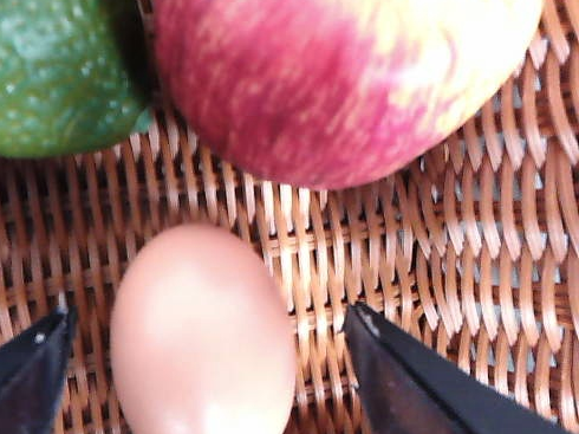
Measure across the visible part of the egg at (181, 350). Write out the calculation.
True span ≈ 4.2 cm
Edge pixels: (110, 350), (294, 350)
Apparent span = 294 − 110 = 184 px
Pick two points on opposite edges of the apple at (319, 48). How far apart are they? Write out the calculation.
True span ≈ 6.3 cm
Edge pixels: (156, 48), (525, 48)
Apparent span = 525 − 156 = 369 px
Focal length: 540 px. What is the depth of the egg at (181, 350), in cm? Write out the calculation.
Depth = focal length × true span ÷ apparent span = 540 × 4.2 ÷ 184 = 12.3 cm
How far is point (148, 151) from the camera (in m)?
0.148
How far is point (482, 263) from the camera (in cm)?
13.7
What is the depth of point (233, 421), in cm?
11.5
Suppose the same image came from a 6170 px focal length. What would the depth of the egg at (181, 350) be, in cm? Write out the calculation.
Depth = focal length × true span ÷ apparent span = 6170 × 4.2 ÷ 184 = 140.8 cm
